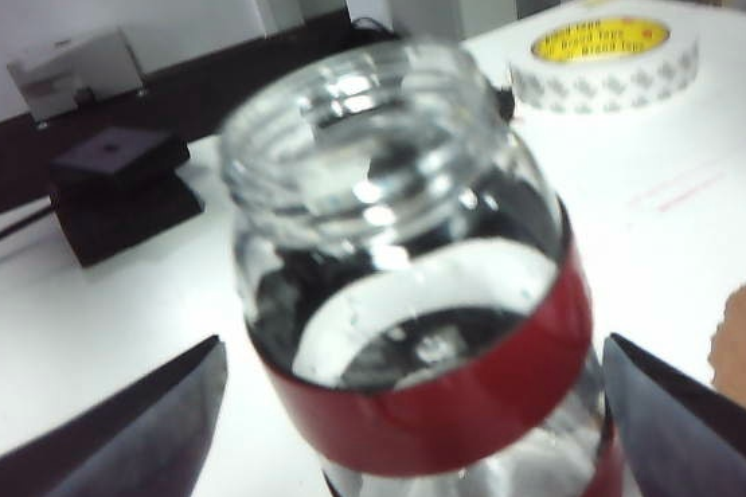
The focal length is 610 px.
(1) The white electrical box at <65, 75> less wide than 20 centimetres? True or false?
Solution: False.
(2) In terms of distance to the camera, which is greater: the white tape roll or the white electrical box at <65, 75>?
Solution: white electrical box
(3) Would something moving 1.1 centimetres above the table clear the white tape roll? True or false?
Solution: False.
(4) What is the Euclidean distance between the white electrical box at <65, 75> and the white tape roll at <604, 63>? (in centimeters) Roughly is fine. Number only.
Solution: 324
